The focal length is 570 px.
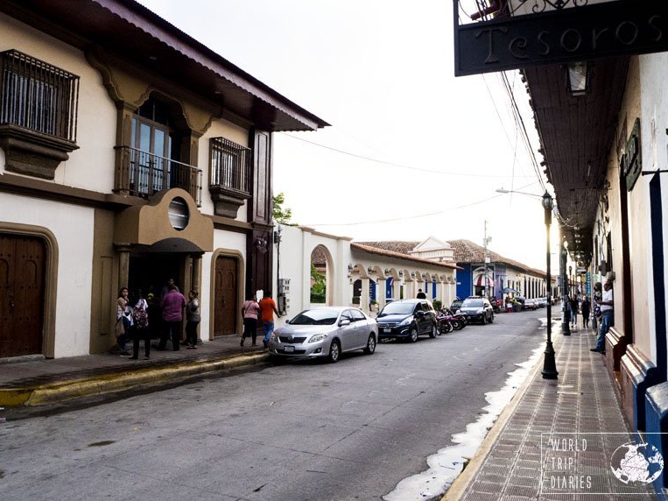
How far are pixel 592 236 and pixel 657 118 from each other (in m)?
26.3

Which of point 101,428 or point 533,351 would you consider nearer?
point 101,428

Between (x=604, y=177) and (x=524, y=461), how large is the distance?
35.3ft

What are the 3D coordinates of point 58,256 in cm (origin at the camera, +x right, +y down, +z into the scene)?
(-612, 13, 1251)

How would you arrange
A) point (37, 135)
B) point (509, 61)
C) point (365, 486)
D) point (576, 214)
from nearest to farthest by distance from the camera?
point (509, 61)
point (365, 486)
point (37, 135)
point (576, 214)

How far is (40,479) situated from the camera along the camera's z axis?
529 centimetres

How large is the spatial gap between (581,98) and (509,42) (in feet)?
19.2

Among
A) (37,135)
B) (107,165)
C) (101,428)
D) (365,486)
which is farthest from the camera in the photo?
(107,165)

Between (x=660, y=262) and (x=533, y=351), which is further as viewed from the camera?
(x=533, y=351)

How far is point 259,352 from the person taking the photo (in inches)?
591

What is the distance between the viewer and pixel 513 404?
8836 mm

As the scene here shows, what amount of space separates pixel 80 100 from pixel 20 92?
65.2 inches

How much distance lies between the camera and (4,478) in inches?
210

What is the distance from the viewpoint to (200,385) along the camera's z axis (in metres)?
10.8

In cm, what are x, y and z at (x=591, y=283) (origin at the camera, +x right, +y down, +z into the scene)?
(1497, 191, 3296)

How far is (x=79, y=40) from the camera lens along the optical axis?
1291 cm

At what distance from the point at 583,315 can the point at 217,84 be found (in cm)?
2122

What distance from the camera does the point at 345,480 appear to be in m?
5.47

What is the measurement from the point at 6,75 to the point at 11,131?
3.82 feet

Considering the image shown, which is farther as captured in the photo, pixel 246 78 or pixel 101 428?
pixel 246 78

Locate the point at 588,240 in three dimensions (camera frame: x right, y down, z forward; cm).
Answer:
(1421, -56, 3161)

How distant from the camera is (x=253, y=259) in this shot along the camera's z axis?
19.5 meters

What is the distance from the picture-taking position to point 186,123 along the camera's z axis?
16367mm
